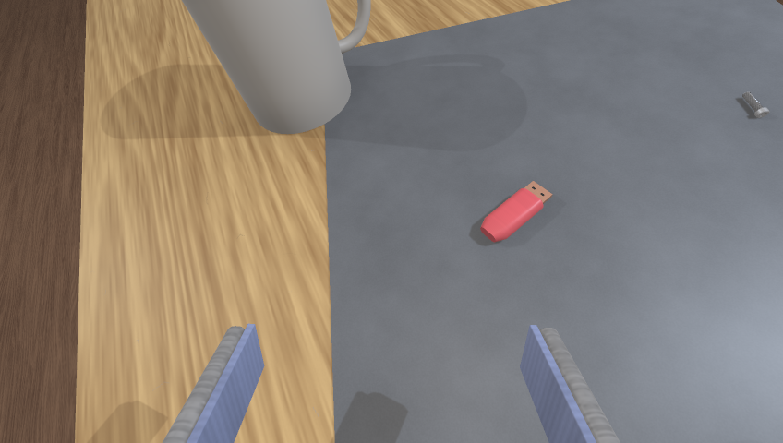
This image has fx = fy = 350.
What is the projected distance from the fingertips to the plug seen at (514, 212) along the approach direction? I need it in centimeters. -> 9.4 cm
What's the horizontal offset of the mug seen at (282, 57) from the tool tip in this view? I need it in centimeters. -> Left 7.0 cm
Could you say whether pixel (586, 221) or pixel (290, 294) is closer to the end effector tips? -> Pixel (290, 294)
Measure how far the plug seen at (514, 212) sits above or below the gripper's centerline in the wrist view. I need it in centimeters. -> Up 0.4 cm
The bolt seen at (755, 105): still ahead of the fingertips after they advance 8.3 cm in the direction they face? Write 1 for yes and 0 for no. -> 1
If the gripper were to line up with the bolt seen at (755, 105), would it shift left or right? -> Right
